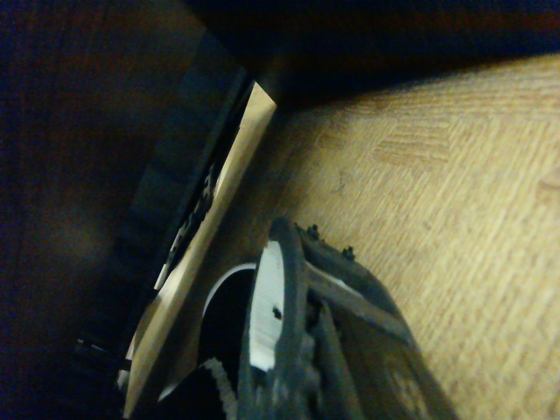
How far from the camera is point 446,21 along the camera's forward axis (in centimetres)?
7.7

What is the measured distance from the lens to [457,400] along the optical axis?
0.050 meters
